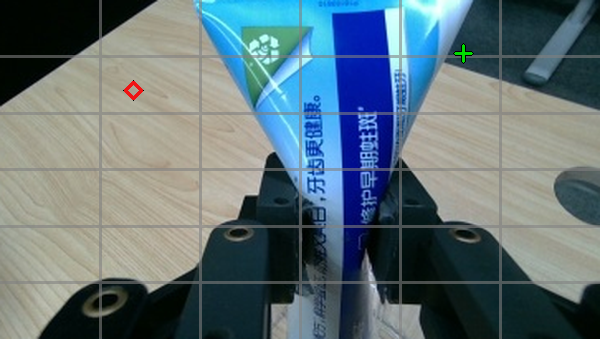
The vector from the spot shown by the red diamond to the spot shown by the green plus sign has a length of 1213 mm.
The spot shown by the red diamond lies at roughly 393 mm from the camera.
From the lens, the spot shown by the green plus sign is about 1272 mm away.
